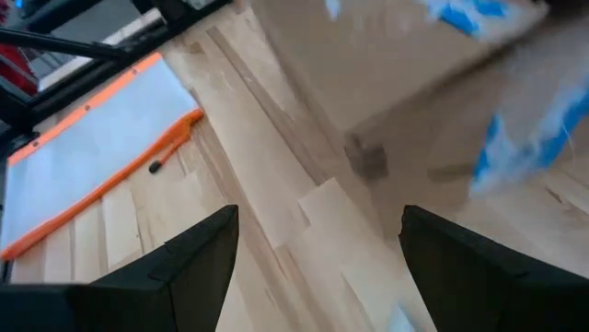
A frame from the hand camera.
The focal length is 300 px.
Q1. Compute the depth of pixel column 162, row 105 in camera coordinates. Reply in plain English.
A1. Pixel column 162, row 105 sits 19 inches from the camera.

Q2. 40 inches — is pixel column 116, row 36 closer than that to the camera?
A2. Yes.

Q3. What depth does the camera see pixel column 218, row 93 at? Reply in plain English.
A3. The depth of pixel column 218, row 93 is 18 inches.

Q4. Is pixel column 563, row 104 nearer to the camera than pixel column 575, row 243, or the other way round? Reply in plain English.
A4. Of pixel column 563, row 104 and pixel column 575, row 243, the one nearer the lens is pixel column 575, row 243.

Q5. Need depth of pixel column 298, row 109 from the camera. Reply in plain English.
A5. Pixel column 298, row 109 lies at roughly 15 inches from the camera.

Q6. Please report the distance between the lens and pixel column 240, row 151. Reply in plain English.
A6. The depth of pixel column 240, row 151 is 14 inches.

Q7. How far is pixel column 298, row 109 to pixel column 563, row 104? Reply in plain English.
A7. The distance of pixel column 298, row 109 from pixel column 563, row 104 is about 10 inches.

